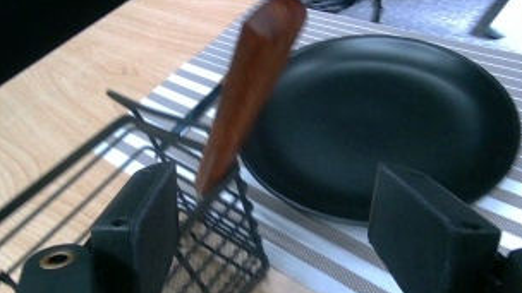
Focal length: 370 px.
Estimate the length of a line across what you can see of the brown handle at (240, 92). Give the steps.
Physical span ≈ 1.3 cm
Endpoints: (223, 85), (264, 102)
Span in the image = √((264 - 223)² + (102 - 85)²) = 44 px
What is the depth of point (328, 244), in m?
0.263
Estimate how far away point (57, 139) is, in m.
0.386
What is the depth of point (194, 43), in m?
0.454
